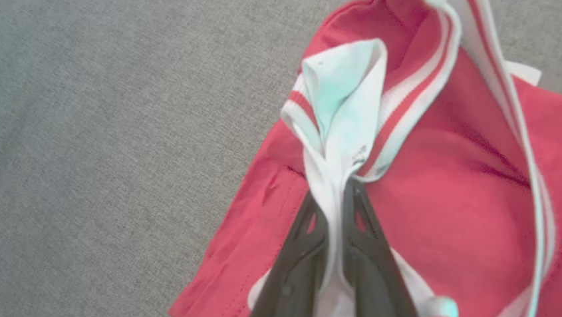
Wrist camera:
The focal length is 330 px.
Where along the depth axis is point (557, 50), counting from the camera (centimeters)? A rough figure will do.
approximately 13 cm
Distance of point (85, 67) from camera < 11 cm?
no
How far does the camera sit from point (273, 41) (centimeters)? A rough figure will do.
approximately 18 cm
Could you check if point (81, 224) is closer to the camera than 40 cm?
yes
